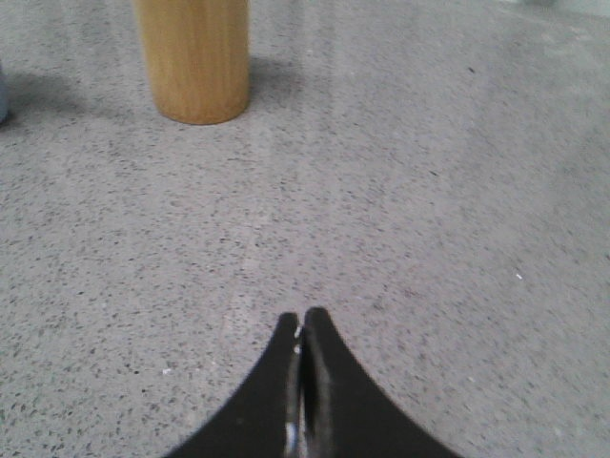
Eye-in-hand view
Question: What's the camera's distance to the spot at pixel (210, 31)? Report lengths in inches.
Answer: 12.0 inches

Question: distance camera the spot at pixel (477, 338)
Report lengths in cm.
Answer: 26.2 centimetres

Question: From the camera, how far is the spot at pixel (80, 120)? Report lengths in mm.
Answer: 360 millimetres

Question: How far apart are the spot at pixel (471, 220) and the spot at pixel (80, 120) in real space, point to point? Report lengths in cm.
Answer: 29.8 centimetres

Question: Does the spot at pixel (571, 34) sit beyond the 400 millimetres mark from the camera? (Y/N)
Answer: Y

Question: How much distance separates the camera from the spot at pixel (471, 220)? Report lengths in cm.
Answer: 32.5 centimetres

